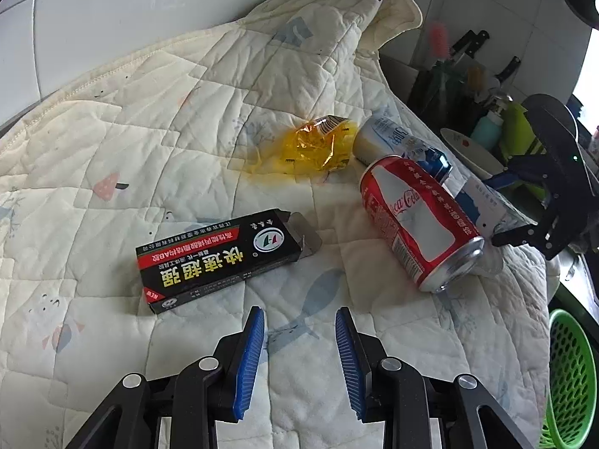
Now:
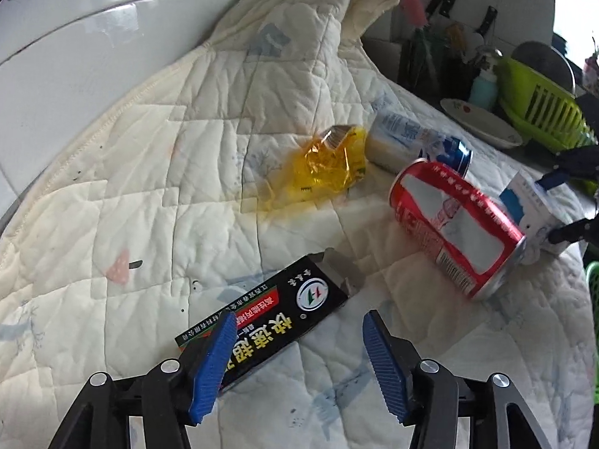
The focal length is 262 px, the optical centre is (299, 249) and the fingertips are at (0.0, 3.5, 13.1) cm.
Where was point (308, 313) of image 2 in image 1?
[261, 253]
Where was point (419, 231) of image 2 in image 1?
[380, 216]
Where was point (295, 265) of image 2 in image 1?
[261, 213]
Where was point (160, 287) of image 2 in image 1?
[137, 210]
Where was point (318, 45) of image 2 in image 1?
[334, 45]
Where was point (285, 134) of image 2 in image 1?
[285, 112]
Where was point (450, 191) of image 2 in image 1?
[414, 184]
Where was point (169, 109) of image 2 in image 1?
[192, 66]
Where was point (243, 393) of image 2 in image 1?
[181, 317]
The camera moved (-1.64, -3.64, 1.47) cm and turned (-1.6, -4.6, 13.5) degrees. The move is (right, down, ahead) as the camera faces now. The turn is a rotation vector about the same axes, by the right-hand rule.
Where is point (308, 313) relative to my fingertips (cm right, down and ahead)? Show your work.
Same point in image 1: (261, 253)
Lens distortion: small
Corrected for the turn = (261, 253) rotated by (1.6, 4.6, -13.5) degrees = (283, 252)
Disparity in y = 252 - 313 = -61 px
Pixels from centre = 252 - 249 = 3 px
Depth = (focal length × move down - pixels from centre × move ahead) / disparity = (262 × (-3.64) - 3 × 1.47) / (-61) = (-953.68 - 4.41) / (-61) = -958.09 / (-61) = 15.7 cm
Right of the camera = (x - centre x) × depth / focal length = (308 - 299) × 15.7 / 262 = 0.5 cm
Down from the camera = (y - centre y) × depth / focal length = (313 - 249) × 15.7 / 262 = 3.8 cm
From the fingertips = (right, down, depth) - fingertips = (0.5, 3.8, 15.7) - (0.0, 3.5, 13.1) = (0.5, 0.3, 2.6) cm
Between the fingers? no
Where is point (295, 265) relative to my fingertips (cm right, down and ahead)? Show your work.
Same point in image 1: (261, 213)
Lens distortion: small
Corrected for the turn = (261, 213) rotated by (1.6, 4.6, -13.5) degrees = (274, 213)
Disparity in y = 213 - 265 = -52 px
Pixels from centre = 213 - 249 = -36 px
Depth = (focal length × move down - pixels from centre × move ahead) / disparity = (262 × (-3.64) - (-36) × 1.47) / (-52) = (-953.68 - (-52.92)) / (-52) = -900.76 / (-52) = 17.3 cm
Right of the camera = (x - centre x) × depth / focal length = (295 - 299) × 17.3 / 262 = -0.3 cm
Down from the camera = (y - centre y) × depth / focal length = (265 - 249) × 17.3 / 262 = 1.1 cm
From the fingertips = (right, down, depth) - fingertips = (-0.3, 1.1, 17.3) - (0.0, 3.5, 13.1) = (-0.3, -2.4, 4.2) cm
Between the fingers? no
